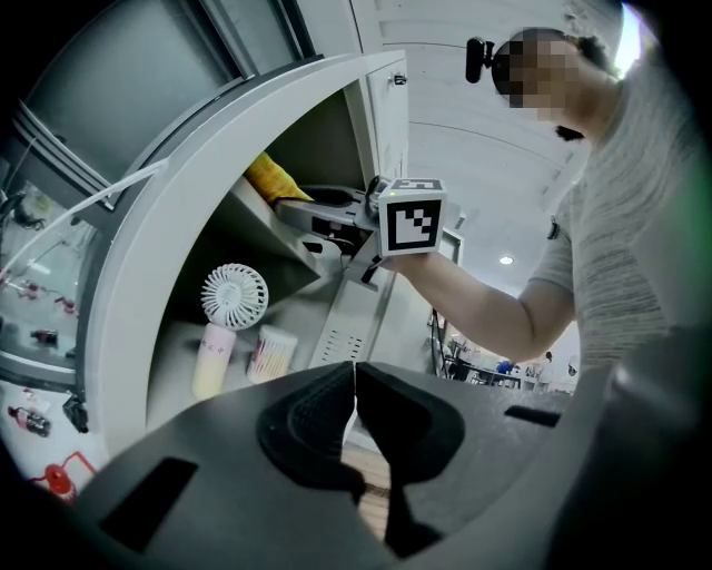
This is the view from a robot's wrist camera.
Q: From where the camera stands, is the spot at pixel (257, 300) or the spot at pixel (444, 337) closer?
A: spot at pixel (257, 300)
Q: What distance is the pale yellow handle from the camera at, in centimeters? Just the number.
A: 11.2
